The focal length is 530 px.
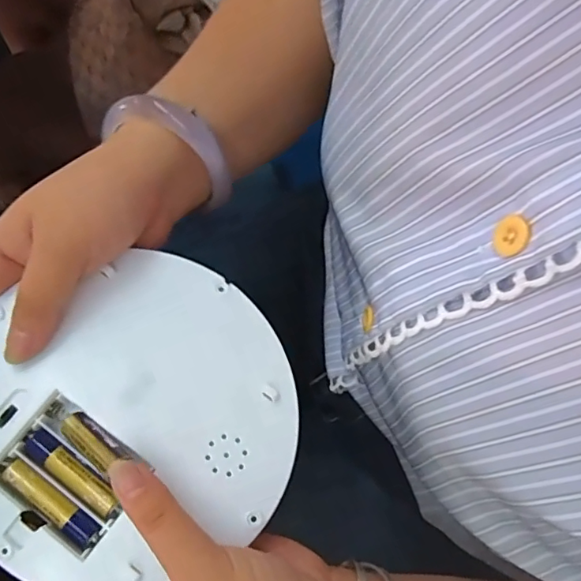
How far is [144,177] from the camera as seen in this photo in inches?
9.46

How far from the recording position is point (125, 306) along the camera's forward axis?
0.236 meters

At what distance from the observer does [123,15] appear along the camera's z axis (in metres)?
0.598

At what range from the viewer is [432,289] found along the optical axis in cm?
21.0

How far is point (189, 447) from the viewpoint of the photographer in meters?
0.217

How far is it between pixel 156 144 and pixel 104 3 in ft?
1.559

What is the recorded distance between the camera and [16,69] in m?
0.666

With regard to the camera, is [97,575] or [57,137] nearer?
[97,575]

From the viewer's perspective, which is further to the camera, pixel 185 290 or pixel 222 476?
pixel 185 290

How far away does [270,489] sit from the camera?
216mm

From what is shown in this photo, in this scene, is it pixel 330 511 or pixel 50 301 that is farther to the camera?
pixel 330 511

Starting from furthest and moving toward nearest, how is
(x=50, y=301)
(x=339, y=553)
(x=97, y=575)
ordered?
(x=339, y=553), (x=50, y=301), (x=97, y=575)

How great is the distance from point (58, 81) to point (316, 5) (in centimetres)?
51.4

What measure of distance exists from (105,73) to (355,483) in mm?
506

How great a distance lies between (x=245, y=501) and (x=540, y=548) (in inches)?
4.36

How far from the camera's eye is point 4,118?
666 mm

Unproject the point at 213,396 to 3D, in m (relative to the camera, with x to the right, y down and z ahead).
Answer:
(-0.035, 0.048, 0.227)

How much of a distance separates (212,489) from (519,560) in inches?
4.72

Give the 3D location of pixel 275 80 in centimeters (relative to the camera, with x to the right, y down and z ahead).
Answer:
(-1.2, -10.5, 29.8)

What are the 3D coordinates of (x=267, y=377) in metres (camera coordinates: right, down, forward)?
(-0.012, 0.040, 0.233)

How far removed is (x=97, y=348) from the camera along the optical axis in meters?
0.226

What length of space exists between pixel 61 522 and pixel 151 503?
0.048m

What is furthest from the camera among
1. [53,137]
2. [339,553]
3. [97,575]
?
[53,137]
